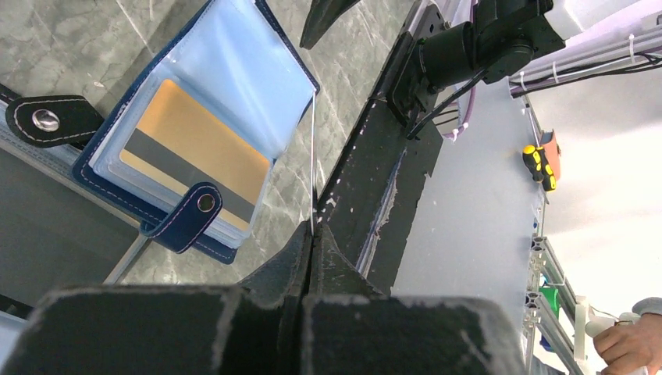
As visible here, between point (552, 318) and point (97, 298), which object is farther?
point (552, 318)

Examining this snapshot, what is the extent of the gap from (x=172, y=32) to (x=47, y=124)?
0.10 m

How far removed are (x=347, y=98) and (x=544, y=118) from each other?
2.465ft

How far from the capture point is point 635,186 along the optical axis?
3.186ft

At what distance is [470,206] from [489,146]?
0.14 meters

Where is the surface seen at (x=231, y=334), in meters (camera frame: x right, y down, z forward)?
(-0.011, 0.016, 0.036)

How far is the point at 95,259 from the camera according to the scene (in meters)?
0.16

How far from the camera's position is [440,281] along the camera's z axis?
15.87 inches

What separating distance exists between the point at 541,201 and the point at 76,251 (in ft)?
2.74

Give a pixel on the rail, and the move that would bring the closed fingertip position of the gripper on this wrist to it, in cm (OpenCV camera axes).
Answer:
(375, 180), offset (5.1, -2.7, 18.9)

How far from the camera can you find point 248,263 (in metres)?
0.23

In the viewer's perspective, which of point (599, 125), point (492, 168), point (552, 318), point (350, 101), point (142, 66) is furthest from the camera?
point (599, 125)

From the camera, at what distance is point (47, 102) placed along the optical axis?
0.470ft

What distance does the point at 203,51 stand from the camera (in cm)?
19.1

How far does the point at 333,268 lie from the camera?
0.303 ft

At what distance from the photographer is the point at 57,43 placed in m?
0.17

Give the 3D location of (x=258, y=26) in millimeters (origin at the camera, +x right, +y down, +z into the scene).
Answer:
(-46, -104, 214)

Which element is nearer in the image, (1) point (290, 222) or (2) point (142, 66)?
(2) point (142, 66)
